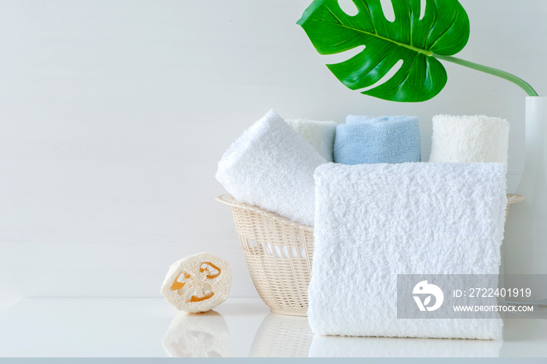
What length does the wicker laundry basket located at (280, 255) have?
around 29.4 cm
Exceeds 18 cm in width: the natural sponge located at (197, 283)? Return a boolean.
false
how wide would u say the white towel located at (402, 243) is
around 20.7 cm
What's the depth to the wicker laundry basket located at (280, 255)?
around 81.4 cm
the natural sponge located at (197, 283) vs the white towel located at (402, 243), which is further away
the natural sponge
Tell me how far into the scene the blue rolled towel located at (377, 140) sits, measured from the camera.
around 85.4 cm
